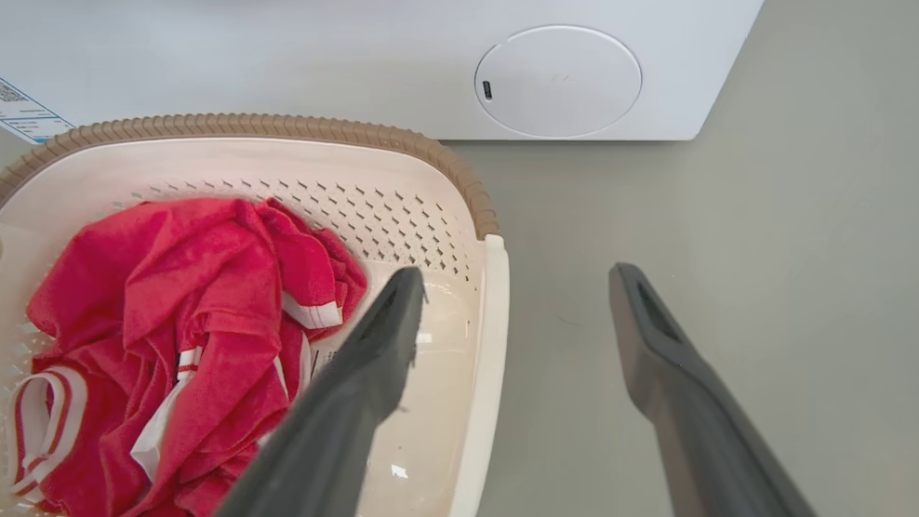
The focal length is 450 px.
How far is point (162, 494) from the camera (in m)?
0.227
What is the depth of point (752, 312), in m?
0.312
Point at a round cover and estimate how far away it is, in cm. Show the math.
Location: (558, 82)
Endpoints: (474, 81), (642, 81)
Apparent size = 642 − 474 = 168 px
Real size ≈ 9.7 cm
Distance from the camera = focal length × real size / apparent size = 450 × 9.7 / 168 = 26.0 cm
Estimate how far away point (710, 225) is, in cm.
34.0
